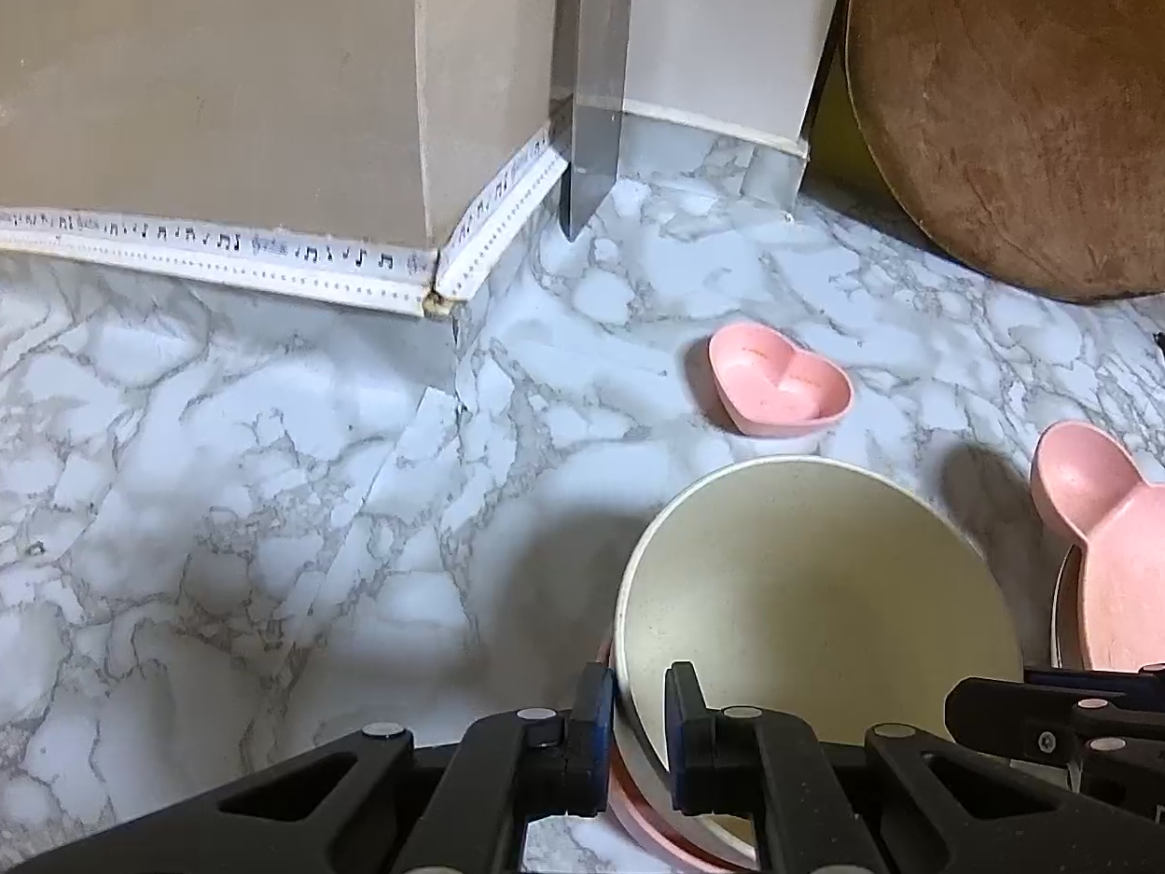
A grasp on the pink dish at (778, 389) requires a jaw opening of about 73 millimeters.
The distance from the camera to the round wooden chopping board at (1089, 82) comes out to 316 millimeters.
